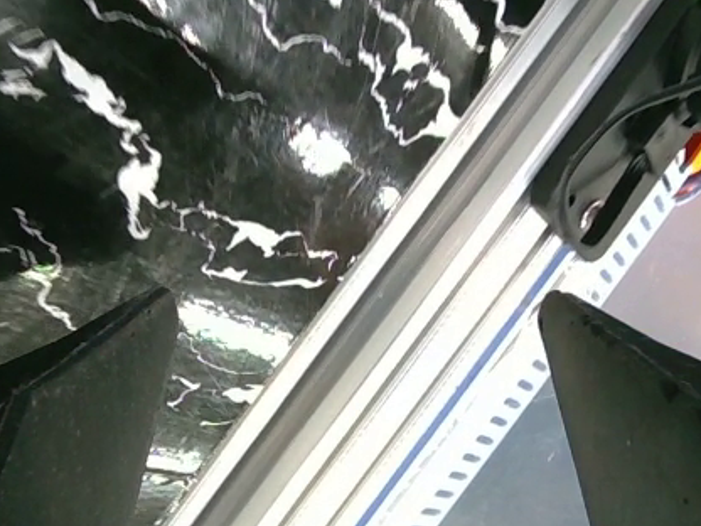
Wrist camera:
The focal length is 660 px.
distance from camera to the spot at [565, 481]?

It's about 43.6 cm away.

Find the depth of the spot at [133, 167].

Roughly 15.0 cm from the viewpoint.

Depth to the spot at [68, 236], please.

I'd say 14.9 cm.

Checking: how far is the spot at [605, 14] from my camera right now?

I'd say 22.9 cm.

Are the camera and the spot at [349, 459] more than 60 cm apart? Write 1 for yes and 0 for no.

0

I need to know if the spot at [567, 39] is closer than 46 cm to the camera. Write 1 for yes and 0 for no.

1

